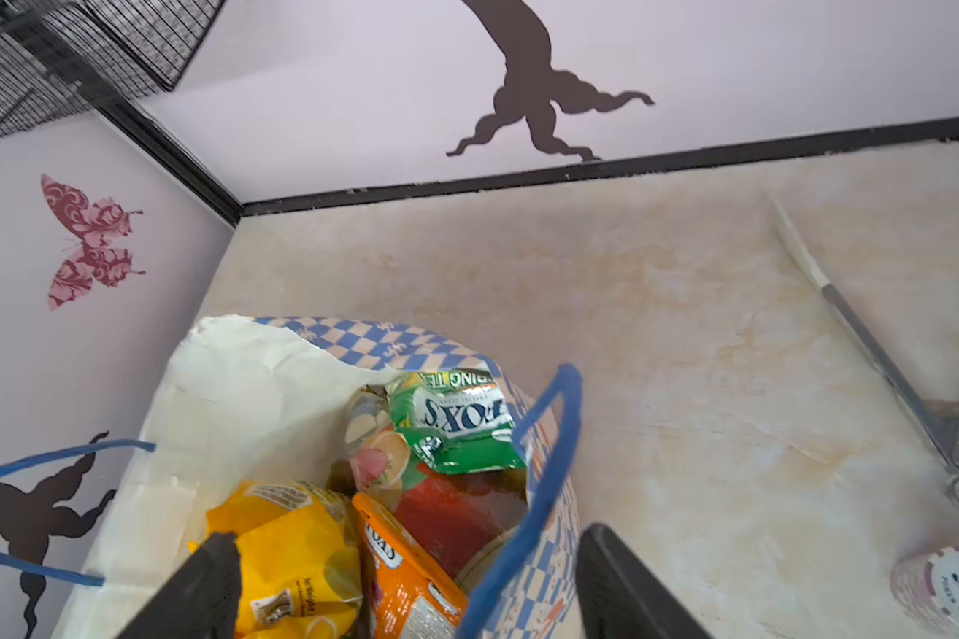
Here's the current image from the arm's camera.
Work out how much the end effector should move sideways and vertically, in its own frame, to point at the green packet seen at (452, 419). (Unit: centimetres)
Go 3.0 cm right and 16.0 cm down.

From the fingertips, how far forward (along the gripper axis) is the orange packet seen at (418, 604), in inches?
4.7 in or so.

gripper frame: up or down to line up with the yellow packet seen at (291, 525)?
Move the gripper down.

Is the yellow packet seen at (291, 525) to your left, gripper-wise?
yes

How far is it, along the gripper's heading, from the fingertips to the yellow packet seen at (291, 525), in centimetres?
14.9 cm along the approach axis.

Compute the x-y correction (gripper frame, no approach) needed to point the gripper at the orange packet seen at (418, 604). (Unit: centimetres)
It's 0.5 cm right and 20.8 cm down.

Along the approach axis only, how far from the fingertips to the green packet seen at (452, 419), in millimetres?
219 mm in the pointing direction.

